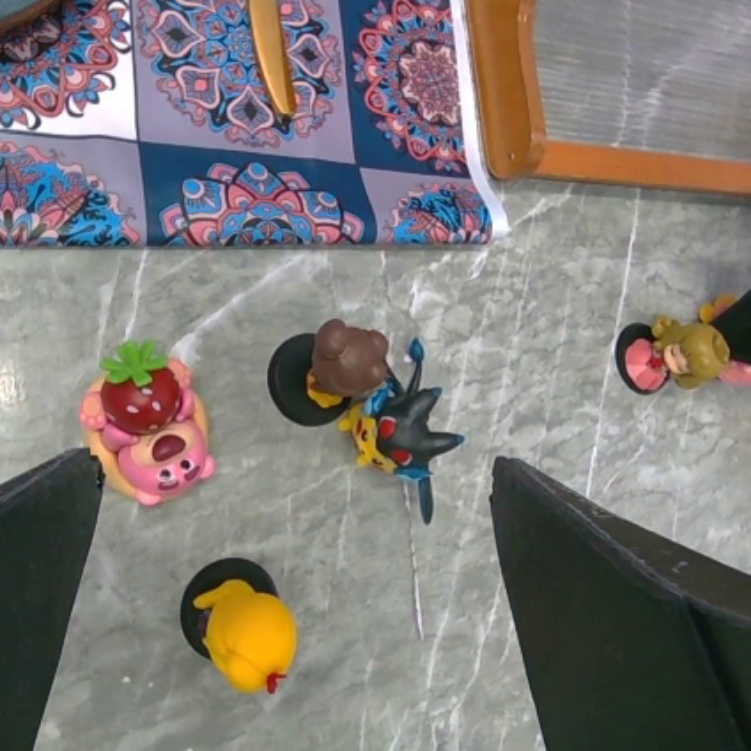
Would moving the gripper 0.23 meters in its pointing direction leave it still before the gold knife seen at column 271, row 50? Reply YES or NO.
YES.
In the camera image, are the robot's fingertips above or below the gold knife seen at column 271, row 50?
Below.
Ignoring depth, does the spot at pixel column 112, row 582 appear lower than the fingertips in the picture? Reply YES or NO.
YES.
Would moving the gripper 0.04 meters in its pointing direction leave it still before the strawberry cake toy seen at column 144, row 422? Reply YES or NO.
YES.
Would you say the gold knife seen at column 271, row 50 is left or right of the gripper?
left
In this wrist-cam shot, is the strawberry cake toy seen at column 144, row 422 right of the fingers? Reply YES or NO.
NO.
